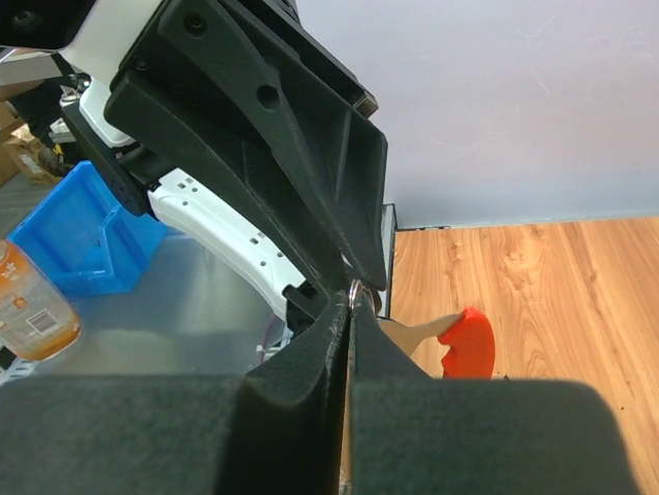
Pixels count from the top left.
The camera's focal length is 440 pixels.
1. Let me know the depth of the spot at pixel (440,306).
Options: 33.6 in | 21.7 in
21.7 in
2. Tell me the distance from the viewpoint to the spot at pixel (334,279).
Options: 6.8 in | 11.2 in
6.8 in
3. What is the distance between the camera and the spot at pixel (64,31)?
Options: 3.1 in | 6.5 in
6.5 in
4. Which one is more distant from the lens: the spot at pixel (650,130) or the spot at pixel (347,237)?
Options: the spot at pixel (347,237) | the spot at pixel (650,130)
the spot at pixel (650,130)
5. Could you figure out which of the spot at pixel (389,421) and the spot at pixel (323,71) is farther away?
Options: the spot at pixel (323,71) | the spot at pixel (389,421)
the spot at pixel (323,71)
